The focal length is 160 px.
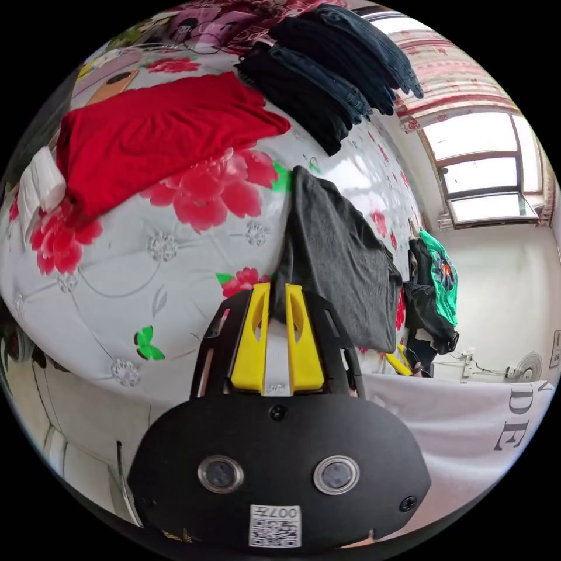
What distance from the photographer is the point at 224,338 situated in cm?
7.7

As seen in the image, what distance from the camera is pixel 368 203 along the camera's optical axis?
459mm

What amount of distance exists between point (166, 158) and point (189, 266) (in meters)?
0.140

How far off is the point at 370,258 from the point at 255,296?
1.316 ft

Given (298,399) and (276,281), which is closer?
(298,399)

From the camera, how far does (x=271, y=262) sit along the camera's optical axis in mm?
229

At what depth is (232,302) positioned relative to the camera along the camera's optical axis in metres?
0.100

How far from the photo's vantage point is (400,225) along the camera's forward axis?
693 mm

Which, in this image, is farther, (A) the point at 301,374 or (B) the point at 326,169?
(B) the point at 326,169

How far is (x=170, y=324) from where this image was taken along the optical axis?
0.147 meters

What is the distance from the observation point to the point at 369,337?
35.4cm

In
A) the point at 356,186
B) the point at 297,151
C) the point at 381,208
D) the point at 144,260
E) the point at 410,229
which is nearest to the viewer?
the point at 144,260

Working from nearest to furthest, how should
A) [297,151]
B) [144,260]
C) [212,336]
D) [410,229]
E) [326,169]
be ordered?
[212,336]
[144,260]
[297,151]
[326,169]
[410,229]

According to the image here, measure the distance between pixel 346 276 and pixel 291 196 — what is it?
18.4 cm

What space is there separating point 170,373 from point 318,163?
461mm

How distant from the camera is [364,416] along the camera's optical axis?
0.139 feet

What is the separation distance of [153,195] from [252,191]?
13.3cm

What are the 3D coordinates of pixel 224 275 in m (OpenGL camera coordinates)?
(-0.068, 0.011, -0.189)

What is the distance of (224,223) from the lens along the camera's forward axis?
191mm

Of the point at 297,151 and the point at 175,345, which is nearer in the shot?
the point at 175,345

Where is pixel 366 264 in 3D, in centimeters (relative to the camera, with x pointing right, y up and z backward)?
(21.3, 5.1, -38.1)

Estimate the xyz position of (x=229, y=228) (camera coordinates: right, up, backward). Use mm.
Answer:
(-66, 71, -195)

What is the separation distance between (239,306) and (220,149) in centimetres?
22.1
